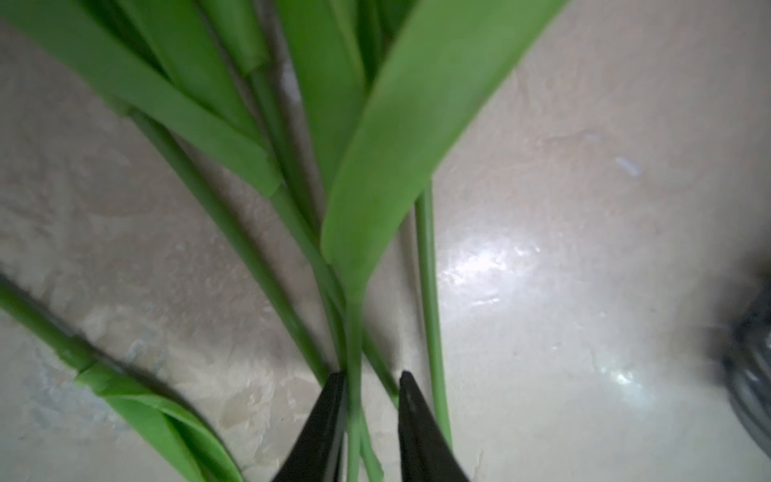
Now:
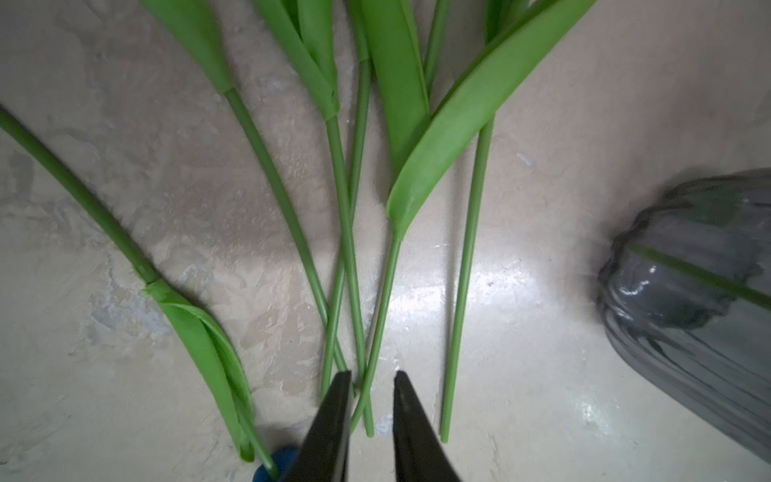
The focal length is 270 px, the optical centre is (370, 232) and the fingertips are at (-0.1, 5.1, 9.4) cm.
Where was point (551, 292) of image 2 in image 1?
[647, 351]
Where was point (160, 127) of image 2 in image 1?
[43, 163]
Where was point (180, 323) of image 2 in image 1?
[132, 414]
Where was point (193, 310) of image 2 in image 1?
[146, 400]
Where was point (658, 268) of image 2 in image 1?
out of view
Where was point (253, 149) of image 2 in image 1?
[186, 184]
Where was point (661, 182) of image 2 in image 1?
out of view
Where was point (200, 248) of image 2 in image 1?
[143, 319]
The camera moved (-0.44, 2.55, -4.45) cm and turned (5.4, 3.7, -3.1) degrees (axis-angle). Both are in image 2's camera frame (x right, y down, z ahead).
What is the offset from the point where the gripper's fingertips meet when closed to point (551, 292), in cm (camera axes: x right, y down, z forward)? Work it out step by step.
In image 1: (647, 351)
Lens distortion: small
Corrected for the turn = (647, 351) rotated by (-5.4, -3.7, 3.1) degrees = (618, 389)
Parallax in y = 389 - 292 = 97 px
Pixels from centre = 389 - 232 = 157 px
Depth = (focal length · move down - pixels from centre · move ahead) / parallax = (270 · 2.55 - 157 · (-4.45)) / 97 = (688.5 - (-698.65)) / 97 = 1387.15 / 97 = 14.3 cm
Right of the camera ≈ 9.6 cm
Down from the camera ≈ 3.0 cm
Offset = (right, down, depth) - fingertips = (9.6, 3.0, 14.3) - (-0.1, 5.1, 9.4) = (9.7, -2.1, 4.9) cm
Would the fingertips close on that exact spot? no
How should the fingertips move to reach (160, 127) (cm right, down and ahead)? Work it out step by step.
In image 1: (43, 163)
Lens distortion: small
Corrected for the turn = (43, 163) rotated by (-5.4, -3.7, 3.1) degrees = (9, 166)
Parallax in x = 9 - 160 = -151 px
Pixels from centre = 9 - 370 = -361 px
Depth = (focal length · move right - pixels from centre · move ahead) / parallax = (270 · (-0.44) - (-361) · (-4.45)) / (-151) = (-118.8 - 1606.45) / (-151) = -1725.25 / (-151) = 11.4 cm
Right of the camera ≈ -8.9 cm
Down from the camera ≈ -4.2 cm
Offset = (right, down, depth) - fingertips = (-8.9, -4.2, 11.4) - (-0.1, 5.1, 9.4) = (-8.8, -9.3, 2.0) cm
Would the fingertips close on that exact spot? no
